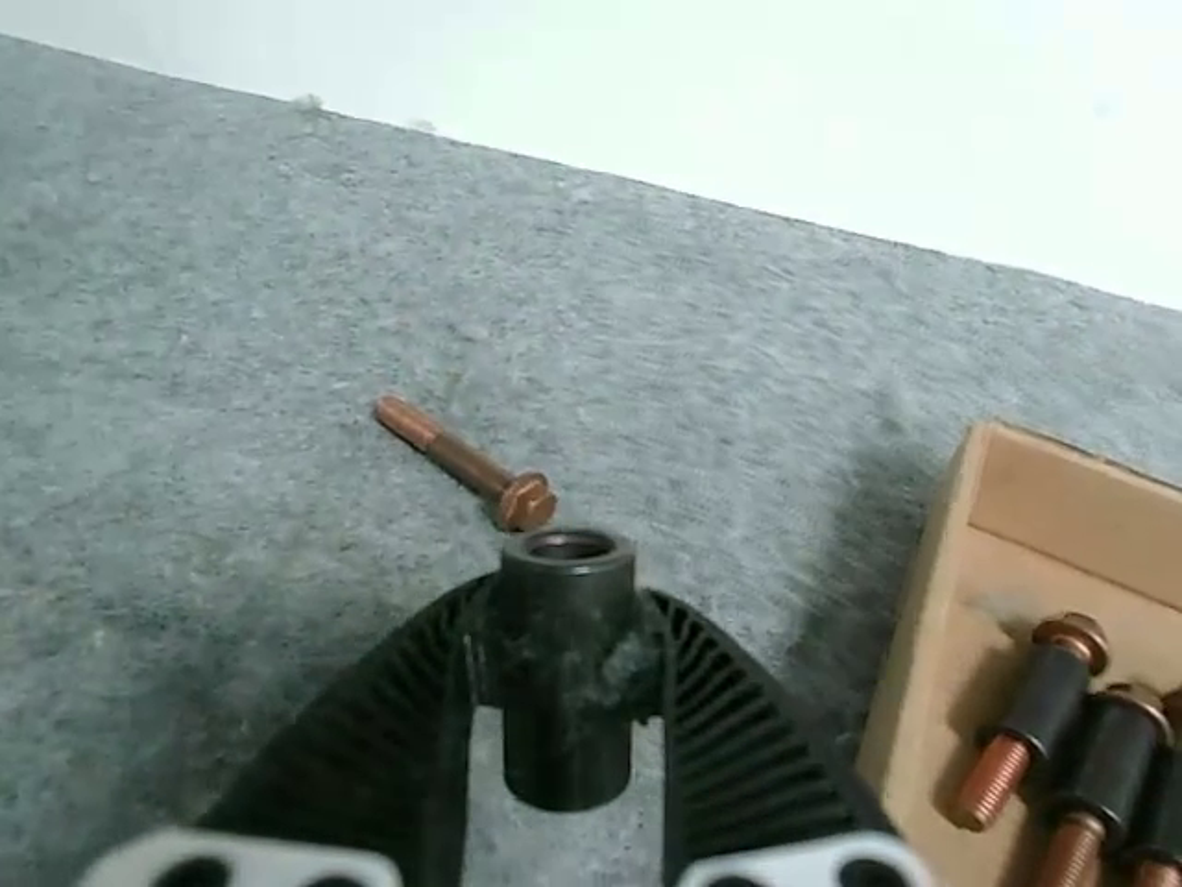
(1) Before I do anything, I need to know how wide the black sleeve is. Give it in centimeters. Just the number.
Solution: 2.5
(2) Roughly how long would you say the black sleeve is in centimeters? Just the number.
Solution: 3.8
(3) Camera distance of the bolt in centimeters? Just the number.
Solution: 25.6
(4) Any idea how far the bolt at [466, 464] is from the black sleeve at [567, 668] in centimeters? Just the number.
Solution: 15.6
